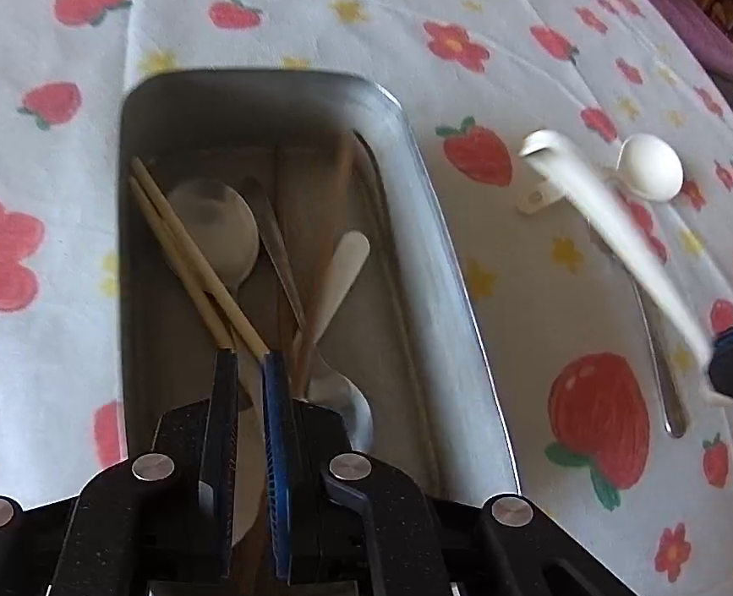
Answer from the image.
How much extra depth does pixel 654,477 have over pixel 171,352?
55 millimeters.
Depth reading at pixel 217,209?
212 millimeters.
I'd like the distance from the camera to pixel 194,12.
286 millimeters.
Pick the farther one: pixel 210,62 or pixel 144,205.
Pixel 210,62.
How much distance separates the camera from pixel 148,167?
224 millimeters.
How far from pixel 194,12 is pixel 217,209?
170 millimeters.
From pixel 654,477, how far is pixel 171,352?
264 millimeters.
